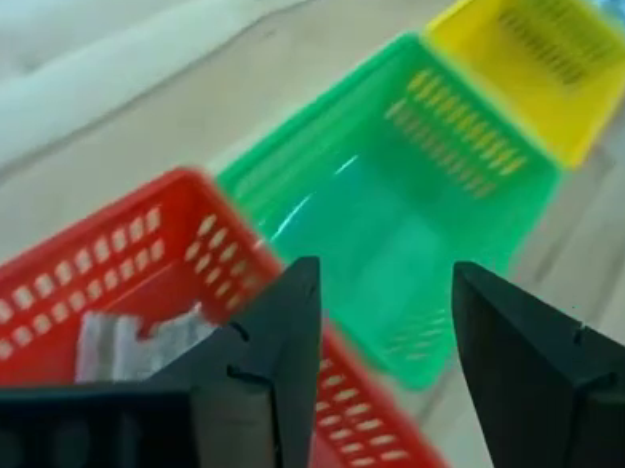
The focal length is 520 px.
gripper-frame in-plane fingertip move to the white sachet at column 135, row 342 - left by 93 millimeters, then down by 69 millimeters
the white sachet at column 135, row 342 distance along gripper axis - 72 millimeters
